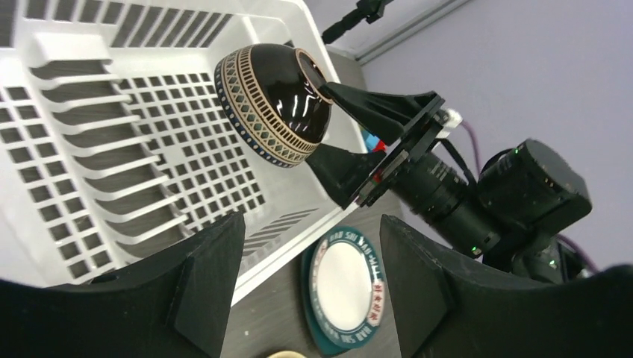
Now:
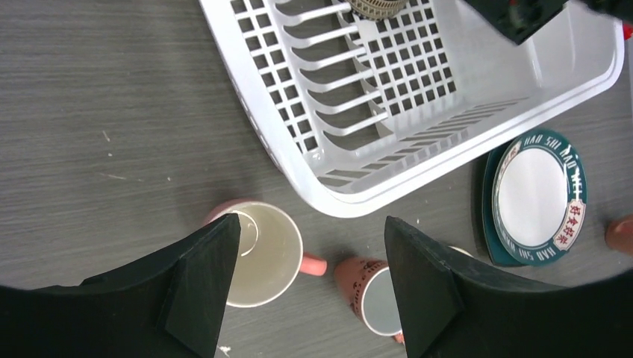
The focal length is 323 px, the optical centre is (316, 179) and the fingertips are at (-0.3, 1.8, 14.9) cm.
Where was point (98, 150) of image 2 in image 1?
out of view
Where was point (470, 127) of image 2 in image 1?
[283, 234]
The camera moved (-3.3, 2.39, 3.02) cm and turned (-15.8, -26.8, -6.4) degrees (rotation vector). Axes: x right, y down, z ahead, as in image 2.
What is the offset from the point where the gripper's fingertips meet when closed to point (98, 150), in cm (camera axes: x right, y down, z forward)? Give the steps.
In image 1: out of view, so can't triangulate
Estimated depth ≈ 29.6 cm
Right of the camera ≈ -20.2 cm
Down from the camera ≈ -2.7 cm
From the fingertips = (right, down, depth) − fingertips = (-20.2, -2.7, 29.6) − (-0.3, 1.8, 14.9) = (-19.9, -4.5, 14.7) cm
Would closing now pinch that exact spot? no
